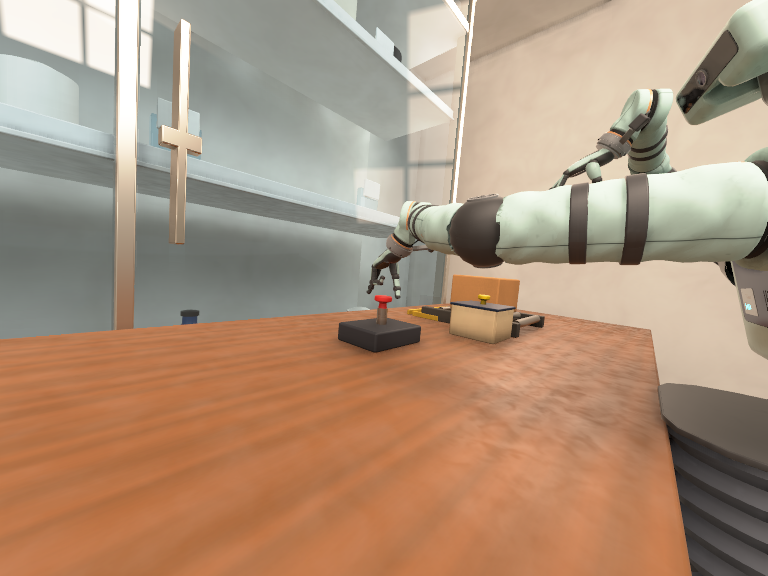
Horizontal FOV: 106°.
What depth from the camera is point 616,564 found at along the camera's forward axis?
196 mm

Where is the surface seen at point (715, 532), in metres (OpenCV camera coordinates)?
(0.391, 0.288, 0.341)

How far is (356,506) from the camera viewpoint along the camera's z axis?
0.225 metres

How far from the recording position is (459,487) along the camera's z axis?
254 millimetres

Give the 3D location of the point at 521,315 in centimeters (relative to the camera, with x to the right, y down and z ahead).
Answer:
(55.4, 11.1, 116.5)

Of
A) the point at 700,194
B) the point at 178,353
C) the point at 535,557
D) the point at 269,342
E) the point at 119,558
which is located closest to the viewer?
the point at 119,558

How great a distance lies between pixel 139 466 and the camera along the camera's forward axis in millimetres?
248

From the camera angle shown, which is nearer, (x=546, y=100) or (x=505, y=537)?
(x=505, y=537)

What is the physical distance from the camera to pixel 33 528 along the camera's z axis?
188 millimetres

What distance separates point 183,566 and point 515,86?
3.238 metres

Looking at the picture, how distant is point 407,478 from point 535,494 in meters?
0.112

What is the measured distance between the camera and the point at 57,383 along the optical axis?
37.9 cm

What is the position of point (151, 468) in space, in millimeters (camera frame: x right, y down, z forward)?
(-199, 154, 247)

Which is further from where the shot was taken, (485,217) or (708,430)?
(708,430)

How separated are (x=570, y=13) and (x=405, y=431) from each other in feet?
10.498

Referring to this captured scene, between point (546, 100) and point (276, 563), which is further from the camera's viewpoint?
point (546, 100)

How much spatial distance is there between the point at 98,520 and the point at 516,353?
2.418 feet

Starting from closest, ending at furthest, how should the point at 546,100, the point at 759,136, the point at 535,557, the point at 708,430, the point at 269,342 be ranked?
1. the point at 535,557
2. the point at 708,430
3. the point at 269,342
4. the point at 759,136
5. the point at 546,100

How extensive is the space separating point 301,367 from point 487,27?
3084mm

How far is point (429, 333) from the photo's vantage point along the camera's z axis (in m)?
0.862

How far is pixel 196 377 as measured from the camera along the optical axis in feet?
1.416

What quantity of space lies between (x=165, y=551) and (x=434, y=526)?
17.7 cm

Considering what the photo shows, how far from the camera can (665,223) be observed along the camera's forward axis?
25.2cm
